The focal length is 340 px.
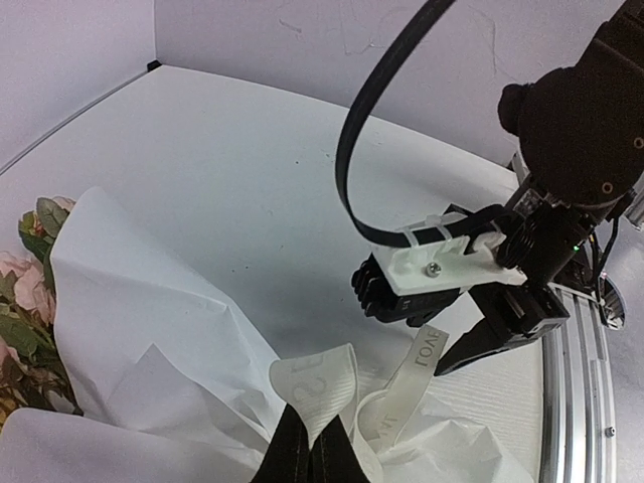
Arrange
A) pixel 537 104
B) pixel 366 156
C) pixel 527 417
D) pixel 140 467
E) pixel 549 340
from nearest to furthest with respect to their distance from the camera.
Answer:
pixel 537 104
pixel 140 467
pixel 527 417
pixel 549 340
pixel 366 156

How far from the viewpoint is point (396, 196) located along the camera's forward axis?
0.410m

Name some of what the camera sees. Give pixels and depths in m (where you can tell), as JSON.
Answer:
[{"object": "white paper", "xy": [141, 322], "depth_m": 0.173}, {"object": "white lettered ribbon", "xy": [320, 382]}]

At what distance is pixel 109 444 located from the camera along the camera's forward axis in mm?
152

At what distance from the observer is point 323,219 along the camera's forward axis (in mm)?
363

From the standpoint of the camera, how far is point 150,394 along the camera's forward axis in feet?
0.534

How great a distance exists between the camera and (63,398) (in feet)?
0.610

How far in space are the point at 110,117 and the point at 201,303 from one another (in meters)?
0.427

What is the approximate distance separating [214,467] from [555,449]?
283mm

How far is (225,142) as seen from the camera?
0.433 m

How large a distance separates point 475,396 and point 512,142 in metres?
0.449

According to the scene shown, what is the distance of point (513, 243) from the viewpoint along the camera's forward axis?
0.166 m

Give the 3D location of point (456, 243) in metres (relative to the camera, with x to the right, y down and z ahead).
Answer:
(0.072, 0.004, 0.164)

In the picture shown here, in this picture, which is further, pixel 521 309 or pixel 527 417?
pixel 527 417

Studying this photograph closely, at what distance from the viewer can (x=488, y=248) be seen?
0.570ft

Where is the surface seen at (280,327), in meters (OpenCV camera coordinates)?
(-0.027, 0.076, 0.273)

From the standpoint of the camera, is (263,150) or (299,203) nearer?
(299,203)

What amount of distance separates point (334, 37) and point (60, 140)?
0.459 metres
